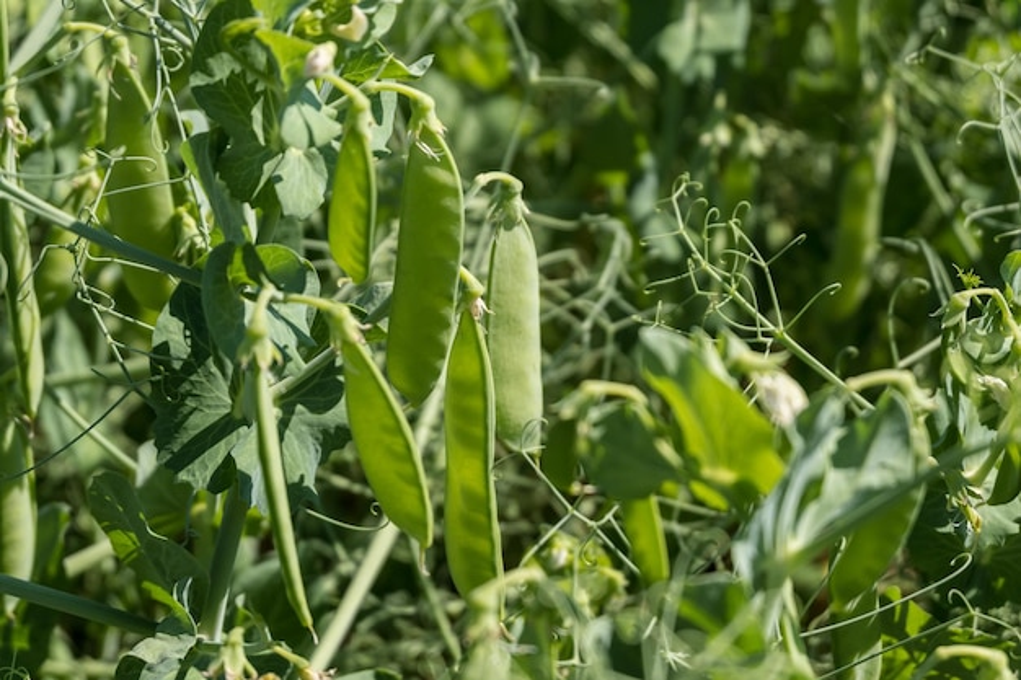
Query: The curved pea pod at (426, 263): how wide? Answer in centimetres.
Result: About 1.5 cm across.
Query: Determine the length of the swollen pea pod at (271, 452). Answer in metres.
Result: Estimated 0.082 m.
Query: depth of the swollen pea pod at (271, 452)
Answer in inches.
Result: Close to 19.2 in.
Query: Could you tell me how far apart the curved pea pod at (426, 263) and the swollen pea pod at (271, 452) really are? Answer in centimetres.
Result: I'd say 6.6 cm.
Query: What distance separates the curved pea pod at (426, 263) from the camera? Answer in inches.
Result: It's about 20.5 in away.
